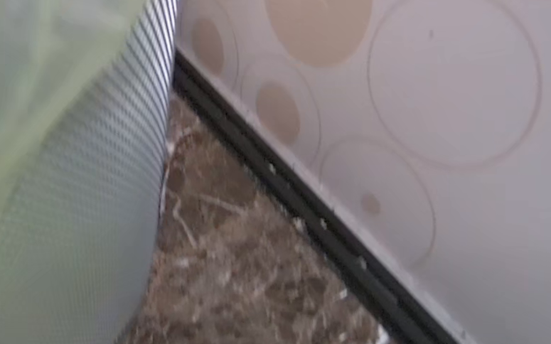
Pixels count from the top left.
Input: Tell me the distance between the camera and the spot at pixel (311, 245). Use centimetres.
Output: 34.6 centimetres
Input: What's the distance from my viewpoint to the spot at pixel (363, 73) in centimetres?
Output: 36.6 centimetres
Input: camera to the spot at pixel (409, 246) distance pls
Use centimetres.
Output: 39.1 centimetres
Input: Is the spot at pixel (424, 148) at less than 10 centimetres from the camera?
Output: No
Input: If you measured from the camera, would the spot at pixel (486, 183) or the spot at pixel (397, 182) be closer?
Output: The spot at pixel (486, 183)
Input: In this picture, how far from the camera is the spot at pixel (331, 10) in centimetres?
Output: 36.5 centimetres
